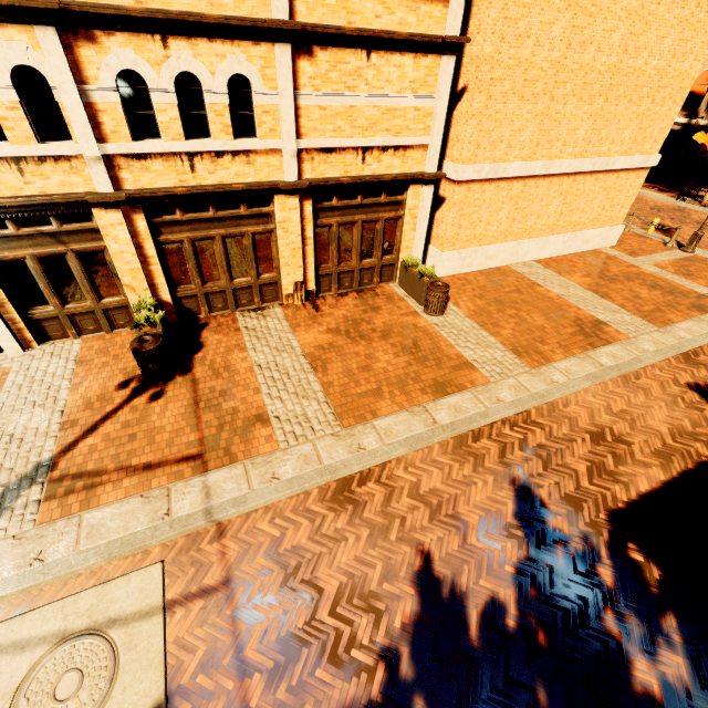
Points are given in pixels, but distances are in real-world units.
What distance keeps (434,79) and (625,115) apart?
7751 millimetres

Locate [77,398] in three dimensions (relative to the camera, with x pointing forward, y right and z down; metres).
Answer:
(7.39, -5.76, 0.93)

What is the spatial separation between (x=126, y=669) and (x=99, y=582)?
4.08 ft

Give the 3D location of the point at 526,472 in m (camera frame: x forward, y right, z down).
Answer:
(6.56, 3.19, 2.20)

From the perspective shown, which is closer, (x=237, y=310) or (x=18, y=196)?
(x=18, y=196)

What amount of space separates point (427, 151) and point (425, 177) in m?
0.69

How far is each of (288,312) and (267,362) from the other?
7.50 feet

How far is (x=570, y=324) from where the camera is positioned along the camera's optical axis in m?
10.4

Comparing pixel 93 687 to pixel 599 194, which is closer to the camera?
pixel 93 687

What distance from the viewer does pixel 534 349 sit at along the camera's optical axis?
9.38 m

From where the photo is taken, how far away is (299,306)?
10.5 m

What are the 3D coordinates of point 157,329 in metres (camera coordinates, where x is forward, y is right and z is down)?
(7.90, -4.38, -0.56)

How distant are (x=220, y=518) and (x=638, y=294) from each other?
14172 mm

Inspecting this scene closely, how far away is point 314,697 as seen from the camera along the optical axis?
4.11m

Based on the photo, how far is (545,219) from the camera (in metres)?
13.0

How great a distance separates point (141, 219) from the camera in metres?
7.89

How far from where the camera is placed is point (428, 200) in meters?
10.4

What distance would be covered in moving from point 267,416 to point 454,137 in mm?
9400

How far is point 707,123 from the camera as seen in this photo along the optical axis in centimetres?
2430

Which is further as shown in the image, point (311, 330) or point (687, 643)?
point (311, 330)

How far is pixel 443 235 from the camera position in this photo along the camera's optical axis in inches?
462

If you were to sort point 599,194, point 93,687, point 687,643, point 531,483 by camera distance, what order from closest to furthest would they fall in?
point 93,687
point 687,643
point 531,483
point 599,194

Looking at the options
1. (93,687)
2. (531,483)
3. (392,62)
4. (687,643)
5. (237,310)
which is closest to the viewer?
(93,687)
